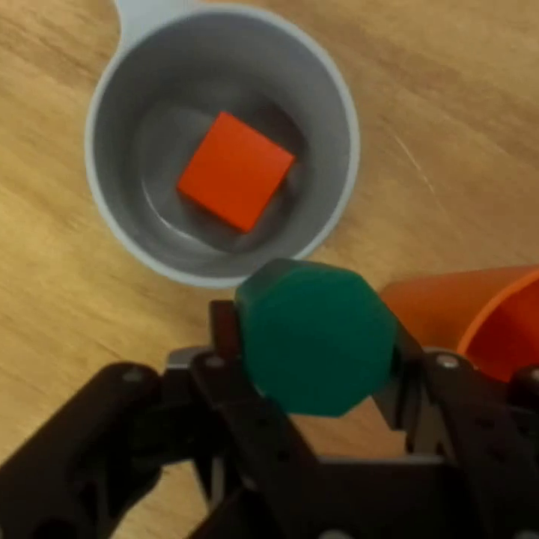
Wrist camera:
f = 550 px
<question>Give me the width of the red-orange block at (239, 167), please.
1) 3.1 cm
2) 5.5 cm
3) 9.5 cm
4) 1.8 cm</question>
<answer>1)</answer>
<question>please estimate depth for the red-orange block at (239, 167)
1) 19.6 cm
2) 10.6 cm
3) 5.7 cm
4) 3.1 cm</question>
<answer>1)</answer>
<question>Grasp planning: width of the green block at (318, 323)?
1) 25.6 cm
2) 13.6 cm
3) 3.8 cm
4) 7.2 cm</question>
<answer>3)</answer>
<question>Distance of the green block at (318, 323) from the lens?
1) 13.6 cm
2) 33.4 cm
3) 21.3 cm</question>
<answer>1)</answer>
